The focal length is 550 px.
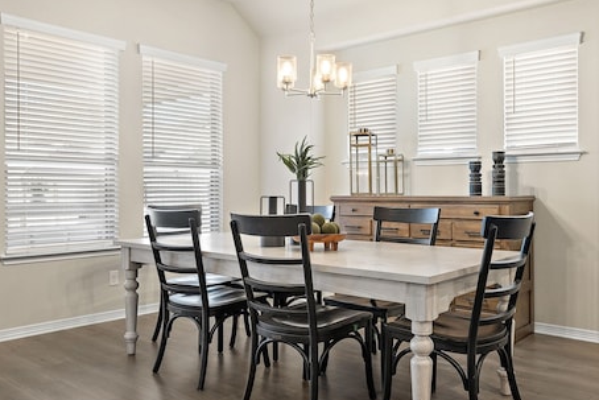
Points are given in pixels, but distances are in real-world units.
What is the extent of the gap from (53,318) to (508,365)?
359cm

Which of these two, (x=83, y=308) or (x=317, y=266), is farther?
(x=83, y=308)

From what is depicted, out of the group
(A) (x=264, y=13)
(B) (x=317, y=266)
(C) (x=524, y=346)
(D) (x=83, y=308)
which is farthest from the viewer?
(A) (x=264, y=13)

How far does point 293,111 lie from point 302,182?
9.71 ft

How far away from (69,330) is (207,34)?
309 cm

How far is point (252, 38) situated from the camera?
6160mm

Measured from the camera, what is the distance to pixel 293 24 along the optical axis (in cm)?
578

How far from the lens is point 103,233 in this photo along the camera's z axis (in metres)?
4.95

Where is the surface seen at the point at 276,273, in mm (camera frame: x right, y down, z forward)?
(-111, 367, 2774)

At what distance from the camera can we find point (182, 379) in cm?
334

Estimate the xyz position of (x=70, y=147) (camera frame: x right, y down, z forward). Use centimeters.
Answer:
(-188, -44, 473)

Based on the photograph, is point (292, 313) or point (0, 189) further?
point (0, 189)

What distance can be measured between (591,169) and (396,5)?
222 centimetres

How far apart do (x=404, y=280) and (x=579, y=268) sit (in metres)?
2.44

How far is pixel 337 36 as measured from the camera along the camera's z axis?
5.47m

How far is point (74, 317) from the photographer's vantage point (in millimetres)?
4745

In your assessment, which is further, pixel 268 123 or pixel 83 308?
pixel 268 123

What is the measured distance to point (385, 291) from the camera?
234 cm

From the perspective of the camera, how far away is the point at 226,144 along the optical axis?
5935mm

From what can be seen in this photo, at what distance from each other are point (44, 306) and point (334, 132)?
306cm

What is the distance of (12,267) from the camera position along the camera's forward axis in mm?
4425

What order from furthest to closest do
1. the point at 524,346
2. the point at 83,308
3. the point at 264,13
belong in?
the point at 264,13 → the point at 83,308 → the point at 524,346

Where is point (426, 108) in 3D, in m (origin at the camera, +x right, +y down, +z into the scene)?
(1.15, -0.82, 4.92)
